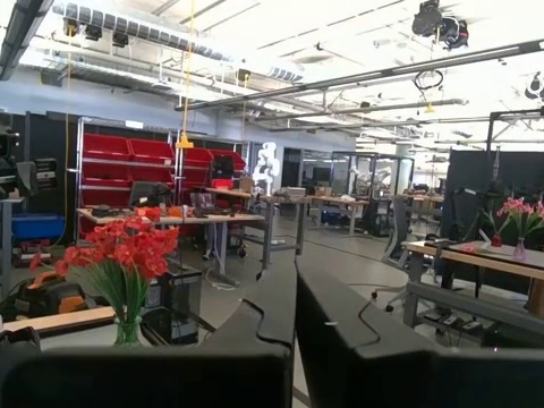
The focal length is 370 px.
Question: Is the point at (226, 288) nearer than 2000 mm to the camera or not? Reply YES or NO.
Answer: NO.

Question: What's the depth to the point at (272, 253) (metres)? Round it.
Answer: 4.42 m.

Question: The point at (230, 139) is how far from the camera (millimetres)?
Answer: 5542 mm.

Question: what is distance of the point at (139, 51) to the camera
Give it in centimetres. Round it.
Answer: 465 cm.

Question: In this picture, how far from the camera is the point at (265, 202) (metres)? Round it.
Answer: 3.98 m.

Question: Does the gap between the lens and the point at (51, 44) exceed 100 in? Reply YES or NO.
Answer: YES.

